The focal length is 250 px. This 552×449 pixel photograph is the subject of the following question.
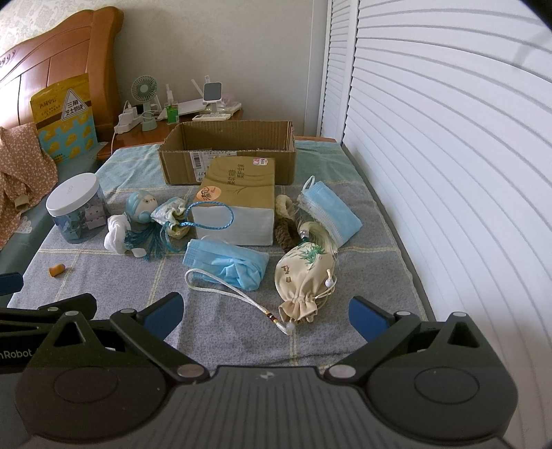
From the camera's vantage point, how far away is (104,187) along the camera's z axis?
43.7cm

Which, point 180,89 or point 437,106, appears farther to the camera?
point 180,89

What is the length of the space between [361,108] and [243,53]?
0.688 meters

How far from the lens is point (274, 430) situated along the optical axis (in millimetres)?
38

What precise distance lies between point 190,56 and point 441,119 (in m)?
1.024

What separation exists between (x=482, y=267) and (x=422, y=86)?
23.7 centimetres

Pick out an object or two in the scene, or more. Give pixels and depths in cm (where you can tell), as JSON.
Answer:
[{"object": "crumpled blue face mask", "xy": [228, 263], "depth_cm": 26.1}, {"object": "cream drawstring pouch", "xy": [304, 276], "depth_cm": 24.8}, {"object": "paper-wrapped block", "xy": [238, 204], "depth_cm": 28.3}, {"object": "open cardboard box", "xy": [228, 149]}]

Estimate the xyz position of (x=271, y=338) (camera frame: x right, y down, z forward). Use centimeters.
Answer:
(0.3, 9.6, 22.8)

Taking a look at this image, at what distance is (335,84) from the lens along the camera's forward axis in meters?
0.765

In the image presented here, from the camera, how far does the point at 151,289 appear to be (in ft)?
0.882

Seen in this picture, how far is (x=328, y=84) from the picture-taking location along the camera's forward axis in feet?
2.785

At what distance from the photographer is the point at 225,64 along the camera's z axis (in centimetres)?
88.7

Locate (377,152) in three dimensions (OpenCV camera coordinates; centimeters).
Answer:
(19.9, -15.2, 41.8)

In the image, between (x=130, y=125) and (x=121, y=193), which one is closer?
(x=121, y=193)

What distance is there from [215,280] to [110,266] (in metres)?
0.154

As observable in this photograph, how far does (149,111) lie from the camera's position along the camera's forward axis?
2.618ft

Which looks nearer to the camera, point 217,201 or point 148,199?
point 217,201

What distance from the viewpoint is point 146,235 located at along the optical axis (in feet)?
1.095
